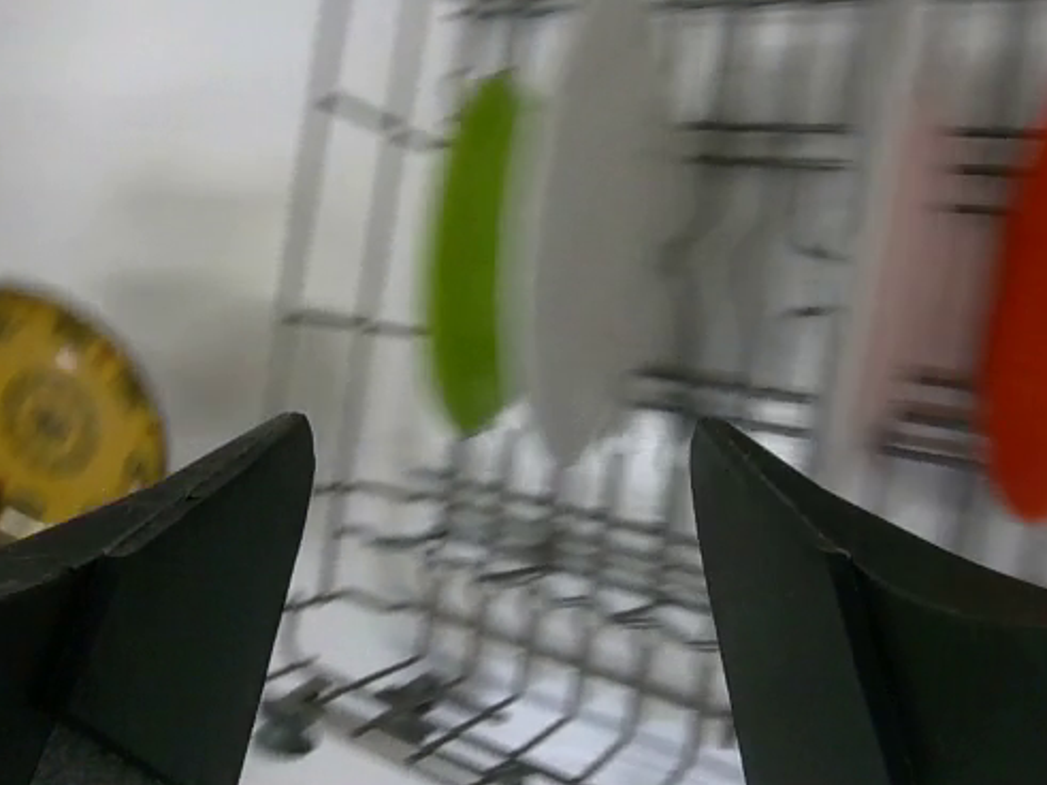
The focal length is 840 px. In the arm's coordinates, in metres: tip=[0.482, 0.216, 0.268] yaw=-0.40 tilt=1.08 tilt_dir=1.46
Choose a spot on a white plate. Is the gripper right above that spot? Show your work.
White plate: at (593, 207)
Going straight down, the gripper lands at: (790, 440)
Gap right in the image ≈ -0.025 m
Gap up in the image ≈ 0.070 m
Image right, in the arm's axes = (cos(yaw), sin(yaw)) = (cos(-0.40), sin(-0.40)) = (0.921, -0.389)
Image up, in the arm's axes = (-sin(yaw), cos(yaw)) = (0.389, 0.921)
Move = gap right · image right + gap up · image up = -0.025 · (0.921, -0.389) + 0.070 · (0.389, 0.921) = (0.004, 0.074) m
New position = tip + move = (0.482, 0.216) + (0.004, 0.074) = (0.486, 0.290) m
Length of the move = √(0.004² + 0.074²) = 0.074 m
Lined up (within 0.02 m)? 0.074 ≥ 0.02, so no
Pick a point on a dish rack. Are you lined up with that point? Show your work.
Dish rack: at (500, 611)
Going straight down, the gripper lands at: (790, 440)
Gap right in the image ≈ -0.145 m
Gap up in the image ≈ -0.084 m
Image right, in the arm's axes = (cos(yaw), sin(yaw)) = (cos(-0.40), sin(-0.40)) = (0.921, -0.389)
Image up, in the arm's axes = (-sin(yaw), cos(yaw)) = (0.389, 0.921)
Move = gap right · image right + gap up · image up = -0.145 · (0.921, -0.389) + (-0.084) · (0.389, 0.921) = (-0.166, -0.021) m
New position = tip + move = (0.482, 0.216) + (-0.166, -0.021) = (0.316, 0.195) m
Length of the move = √((-0.166)² + (-0.021)²) = 0.167 m
Lined up (within 0.02 m)? 0.167 ≥ 0.02, so no
